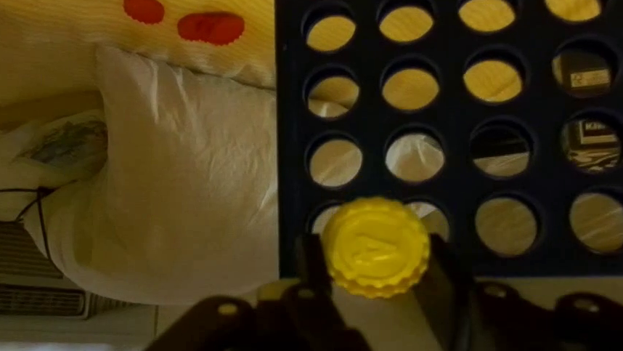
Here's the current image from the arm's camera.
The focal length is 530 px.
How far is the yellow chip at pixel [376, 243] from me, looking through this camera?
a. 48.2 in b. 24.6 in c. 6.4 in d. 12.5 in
c.
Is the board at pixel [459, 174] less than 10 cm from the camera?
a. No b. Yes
a.
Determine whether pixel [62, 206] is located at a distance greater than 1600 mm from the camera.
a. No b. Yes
a.
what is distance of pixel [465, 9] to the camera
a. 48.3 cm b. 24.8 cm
b.
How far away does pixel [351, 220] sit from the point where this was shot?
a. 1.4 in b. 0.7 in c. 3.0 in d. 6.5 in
d.
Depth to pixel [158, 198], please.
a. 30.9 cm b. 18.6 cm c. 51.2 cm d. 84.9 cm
c.
